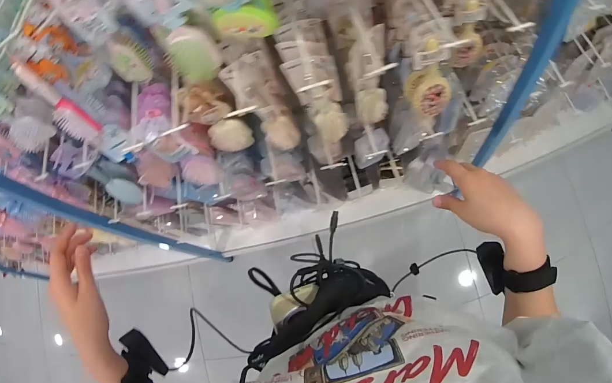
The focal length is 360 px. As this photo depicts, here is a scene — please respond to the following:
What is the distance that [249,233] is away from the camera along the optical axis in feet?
4.582

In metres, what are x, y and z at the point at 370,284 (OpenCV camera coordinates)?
(0.096, 0.142, 0.516)

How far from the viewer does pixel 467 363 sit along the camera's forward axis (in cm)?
23.3

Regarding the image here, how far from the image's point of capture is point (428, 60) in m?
0.523

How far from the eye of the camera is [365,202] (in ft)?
4.516

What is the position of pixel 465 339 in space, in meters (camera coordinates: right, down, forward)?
(0.136, 0.133, 0.265)

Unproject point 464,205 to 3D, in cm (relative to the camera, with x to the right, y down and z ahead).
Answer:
(18.1, 2.1, 37.9)

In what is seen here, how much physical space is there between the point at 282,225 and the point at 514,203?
111.6cm

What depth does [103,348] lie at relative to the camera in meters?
0.315

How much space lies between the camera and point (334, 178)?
3.869ft

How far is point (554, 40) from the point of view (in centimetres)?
41.2

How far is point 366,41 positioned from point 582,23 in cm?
58.4

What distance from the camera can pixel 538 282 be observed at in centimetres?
33.5

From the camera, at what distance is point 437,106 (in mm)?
634
